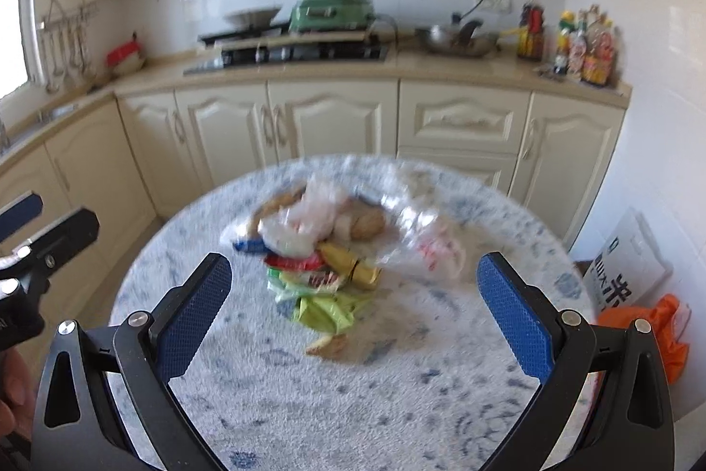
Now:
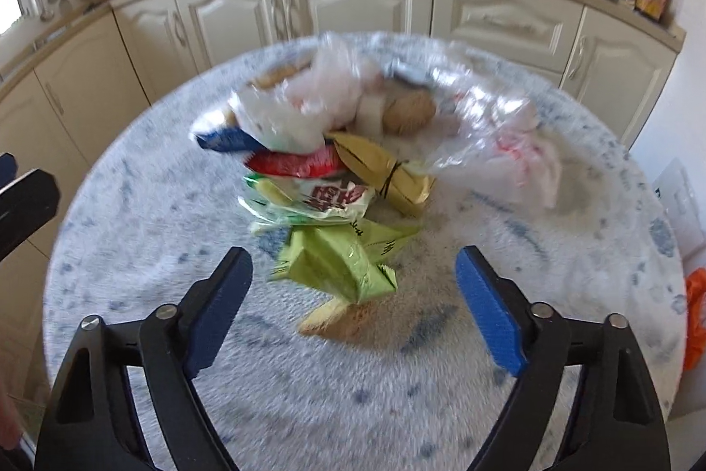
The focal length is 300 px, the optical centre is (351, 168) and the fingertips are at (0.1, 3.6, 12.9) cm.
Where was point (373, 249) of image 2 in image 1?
[344, 308]
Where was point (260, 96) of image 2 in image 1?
[275, 226]
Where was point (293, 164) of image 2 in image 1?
[295, 262]
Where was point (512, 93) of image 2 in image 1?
[430, 209]
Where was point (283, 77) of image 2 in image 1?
[285, 205]
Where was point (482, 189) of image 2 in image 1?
[412, 273]
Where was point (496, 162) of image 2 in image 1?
[416, 258]
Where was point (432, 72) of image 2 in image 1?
[382, 197]
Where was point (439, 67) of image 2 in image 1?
[387, 193]
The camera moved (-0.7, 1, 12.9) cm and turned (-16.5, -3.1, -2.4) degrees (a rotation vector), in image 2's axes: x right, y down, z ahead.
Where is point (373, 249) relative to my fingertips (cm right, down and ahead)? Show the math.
Same point in image 1: (344, 308)
Lens distortion: too large to triangulate
Estimated depth ≈ 13.8 cm
Right of the camera = (x − centre x) × depth / focal length = (373 − 351) × 13.8 / 300 = 1.0 cm
Down from the camera = (y − centre y) × depth / focal length = (249 − 168) × 13.8 / 300 = 3.7 cm
From the fingertips = (right, down, depth) − fingertips = (1.0, 3.7, 13.8) − (0.1, 3.6, 12.9) = (0.9, 0.1, 0.9) cm
If I closed now, would that point be between the fingertips? maybe
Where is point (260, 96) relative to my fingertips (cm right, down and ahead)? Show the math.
Same point in image 1: (275, 226)
Lens distortion: too large to triangulate
Estimated depth ≈ 16.2 cm
Right of the camera ≈ -5.2 cm
Down from the camera ≈ -4.1 cm
From the fingertips = (right, down, depth) − fingertips = (-5.2, -4.1, 16.2) − (0.1, 3.6, 12.9) = (-5.3, -7.7, 3.3) cm
If I closed now, would that point be between the fingertips? no
